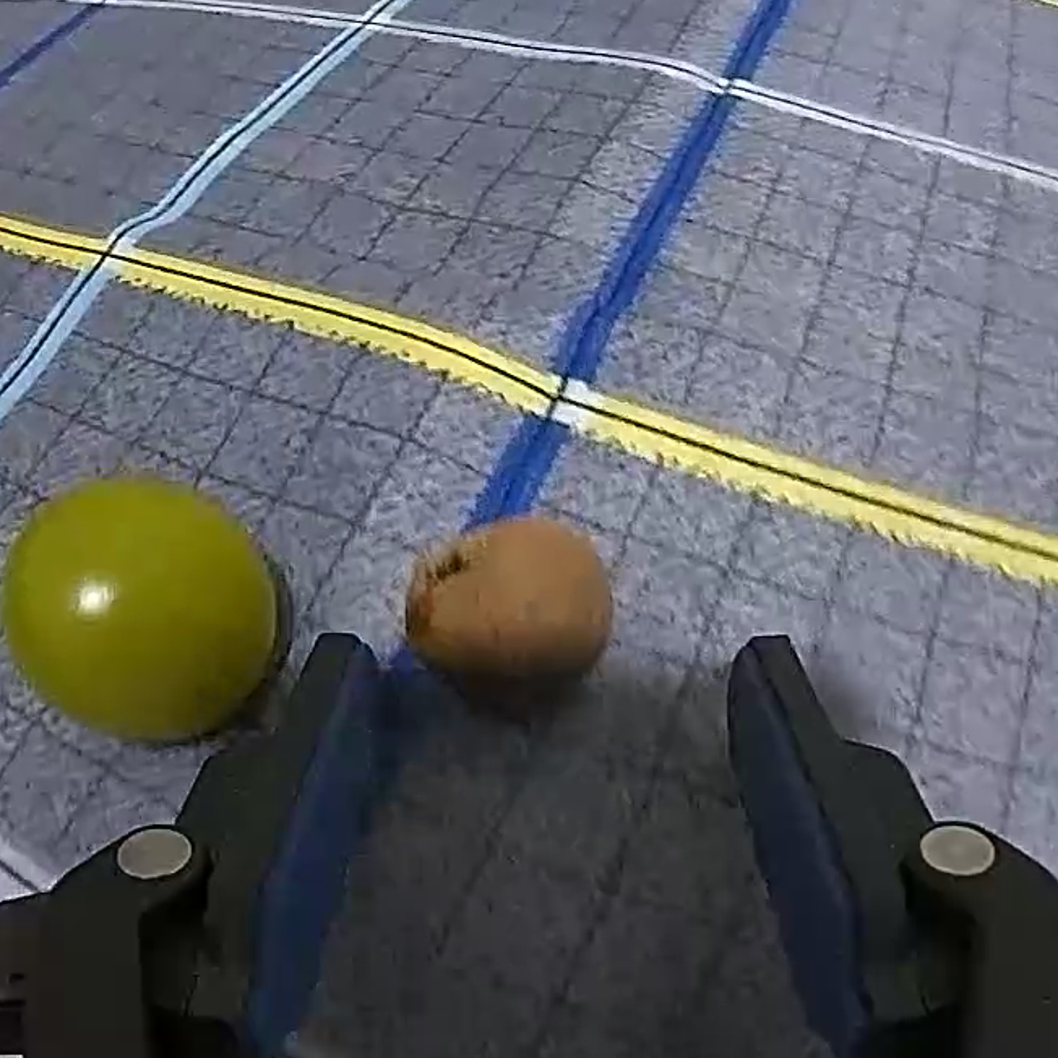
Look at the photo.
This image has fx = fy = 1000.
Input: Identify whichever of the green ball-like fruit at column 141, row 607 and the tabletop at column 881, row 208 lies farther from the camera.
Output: tabletop
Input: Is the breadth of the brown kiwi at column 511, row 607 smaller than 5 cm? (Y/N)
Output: Y
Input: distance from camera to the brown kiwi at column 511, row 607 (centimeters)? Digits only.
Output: 12.1
